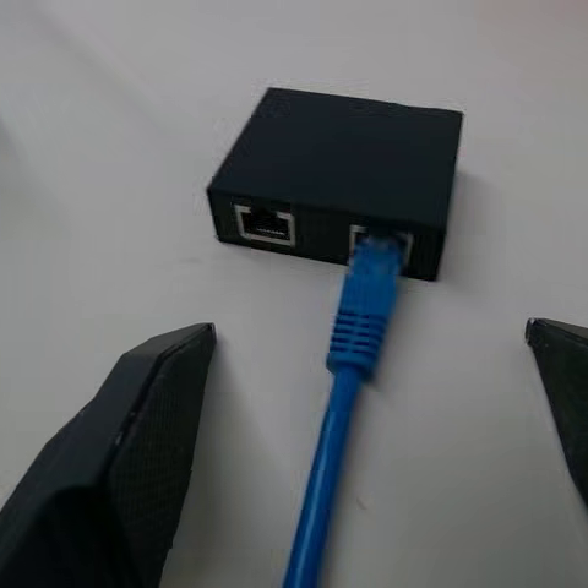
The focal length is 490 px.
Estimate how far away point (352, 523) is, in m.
0.087
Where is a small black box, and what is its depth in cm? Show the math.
Pixel: (325, 184)
Opposite edges: (226, 159), (449, 197)
Span in the image = sqrt((449 - 226)^2 + (197 - 159)^2) = 226 px
True span: about 5.5 cm
Depth = focal length * true span / span in the image = 490 * 5.5 / 226 = 11.9 cm
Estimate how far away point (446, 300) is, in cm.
11.8
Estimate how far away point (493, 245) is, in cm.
12.9
